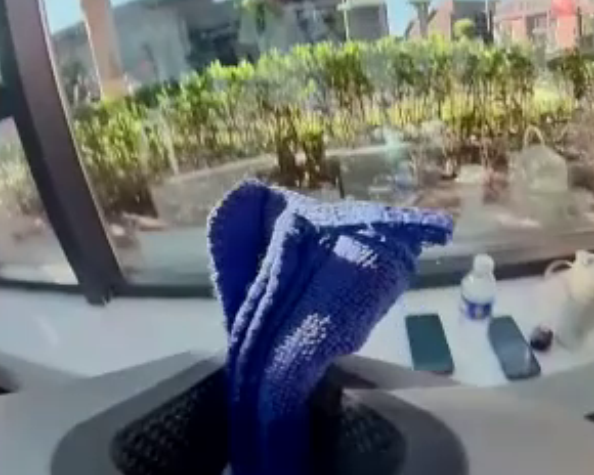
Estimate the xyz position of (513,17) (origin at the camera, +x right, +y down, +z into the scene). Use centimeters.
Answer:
(51.0, -47.7, 53.1)

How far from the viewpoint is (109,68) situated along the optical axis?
64.2 centimetres

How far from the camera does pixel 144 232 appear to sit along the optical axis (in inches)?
35.08

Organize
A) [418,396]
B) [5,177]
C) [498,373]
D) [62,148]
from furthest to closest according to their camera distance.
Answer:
[5,177], [62,148], [498,373], [418,396]

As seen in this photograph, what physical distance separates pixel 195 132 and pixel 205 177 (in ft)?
0.404

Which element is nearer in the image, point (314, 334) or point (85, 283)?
point (314, 334)

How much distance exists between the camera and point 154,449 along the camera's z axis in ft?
0.218

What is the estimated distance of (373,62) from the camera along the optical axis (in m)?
0.616

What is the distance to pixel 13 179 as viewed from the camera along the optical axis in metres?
0.819

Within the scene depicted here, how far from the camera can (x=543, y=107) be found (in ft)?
2.064

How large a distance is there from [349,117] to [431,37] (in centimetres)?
26.1

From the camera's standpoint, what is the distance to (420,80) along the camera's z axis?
24.85 inches

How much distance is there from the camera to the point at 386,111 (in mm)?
673

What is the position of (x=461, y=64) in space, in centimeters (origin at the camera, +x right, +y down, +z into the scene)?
(38.7, -38.1, 60.4)

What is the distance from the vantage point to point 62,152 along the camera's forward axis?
699 millimetres

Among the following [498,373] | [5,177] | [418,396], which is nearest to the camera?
[418,396]

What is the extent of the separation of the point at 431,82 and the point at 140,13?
0.715m

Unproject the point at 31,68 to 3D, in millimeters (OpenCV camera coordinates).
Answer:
(-684, -421, 557)

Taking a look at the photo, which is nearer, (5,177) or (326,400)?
(326,400)

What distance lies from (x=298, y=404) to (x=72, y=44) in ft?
3.184

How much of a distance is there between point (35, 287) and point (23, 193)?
362 millimetres

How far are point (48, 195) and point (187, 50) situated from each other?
55.3 cm
